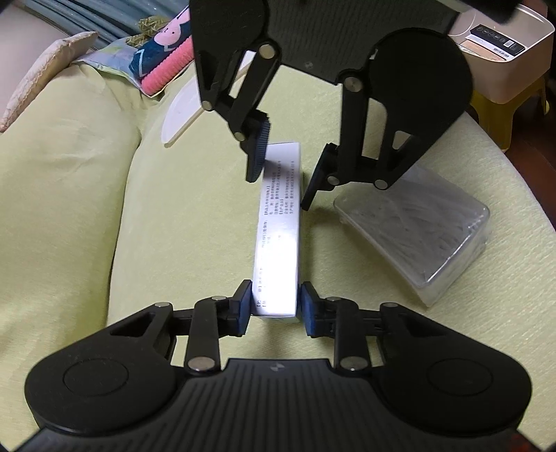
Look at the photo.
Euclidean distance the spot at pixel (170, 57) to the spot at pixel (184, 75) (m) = 0.115
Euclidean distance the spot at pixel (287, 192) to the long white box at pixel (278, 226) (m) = 0.024
